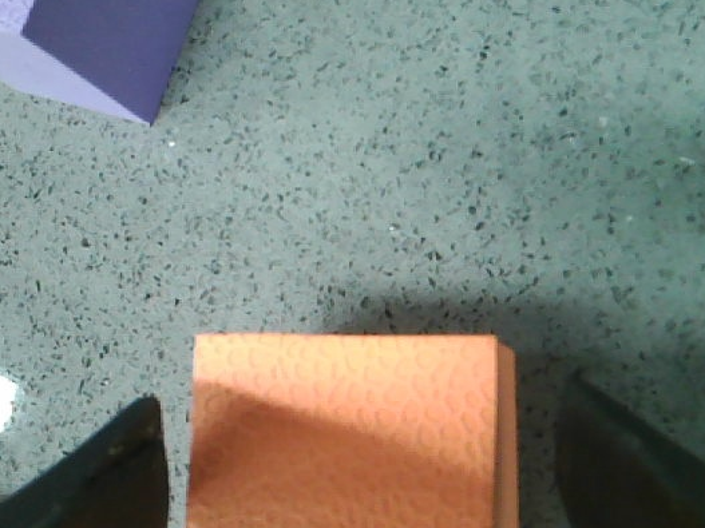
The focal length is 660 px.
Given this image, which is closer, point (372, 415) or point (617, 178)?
point (372, 415)

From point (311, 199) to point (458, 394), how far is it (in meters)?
0.098

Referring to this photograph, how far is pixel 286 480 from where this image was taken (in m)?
0.122

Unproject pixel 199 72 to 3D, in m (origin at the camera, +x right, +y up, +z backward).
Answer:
(-0.051, 0.063, -0.218)

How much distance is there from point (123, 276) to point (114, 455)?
0.128 metres

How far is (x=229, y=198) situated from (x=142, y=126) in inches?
1.68

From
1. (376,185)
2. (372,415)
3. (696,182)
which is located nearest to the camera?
(372,415)

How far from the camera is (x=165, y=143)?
21.7 cm

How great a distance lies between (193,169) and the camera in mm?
212

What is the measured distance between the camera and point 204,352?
0.431 ft

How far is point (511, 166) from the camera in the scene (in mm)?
185

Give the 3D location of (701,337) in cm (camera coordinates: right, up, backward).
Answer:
(8.6, -1.8, -16.4)

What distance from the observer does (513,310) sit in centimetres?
17.7

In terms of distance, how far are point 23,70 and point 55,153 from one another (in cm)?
3.5

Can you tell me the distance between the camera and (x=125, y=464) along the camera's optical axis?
0.094m

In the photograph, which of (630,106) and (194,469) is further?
(630,106)

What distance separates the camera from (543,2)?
0.192 meters

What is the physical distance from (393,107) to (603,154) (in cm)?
6.1

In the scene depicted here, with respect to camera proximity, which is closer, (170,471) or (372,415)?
(372,415)

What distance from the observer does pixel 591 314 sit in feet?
0.564

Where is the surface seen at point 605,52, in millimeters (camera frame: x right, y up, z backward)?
(70, 59, -185)

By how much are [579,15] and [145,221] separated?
0.146 m

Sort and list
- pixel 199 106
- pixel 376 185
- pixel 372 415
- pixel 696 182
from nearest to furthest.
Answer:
1. pixel 372 415
2. pixel 696 182
3. pixel 376 185
4. pixel 199 106
